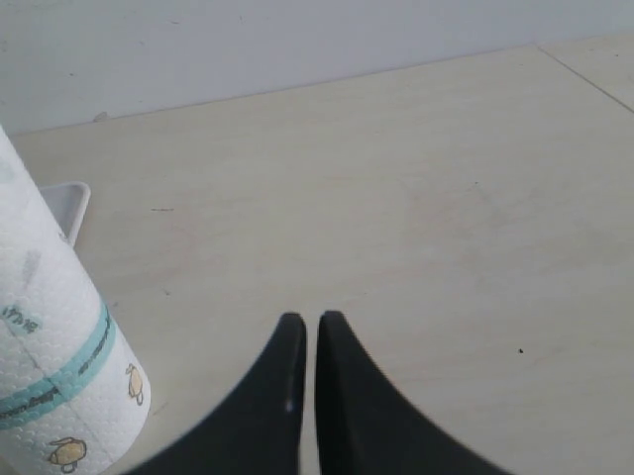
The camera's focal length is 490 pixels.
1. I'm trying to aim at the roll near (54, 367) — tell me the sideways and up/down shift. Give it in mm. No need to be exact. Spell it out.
left one hundred twenty millimetres and down seventy-five millimetres
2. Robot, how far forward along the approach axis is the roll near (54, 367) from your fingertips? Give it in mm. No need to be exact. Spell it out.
ninety-one millimetres
